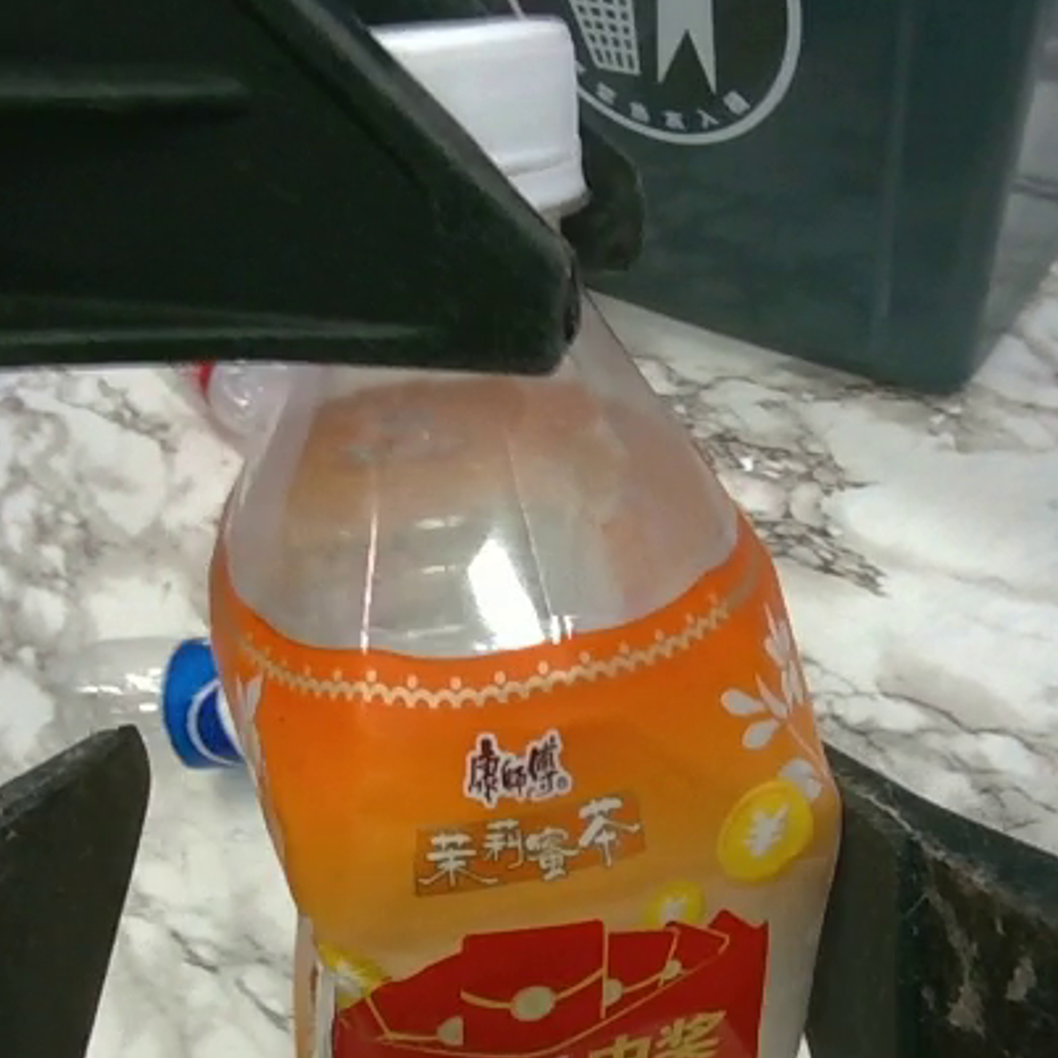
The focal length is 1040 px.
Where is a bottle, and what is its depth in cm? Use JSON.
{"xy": [503, 635], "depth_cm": 9.6}
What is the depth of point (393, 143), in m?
0.088
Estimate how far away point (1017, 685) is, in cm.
39.6
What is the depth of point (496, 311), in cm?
9.4
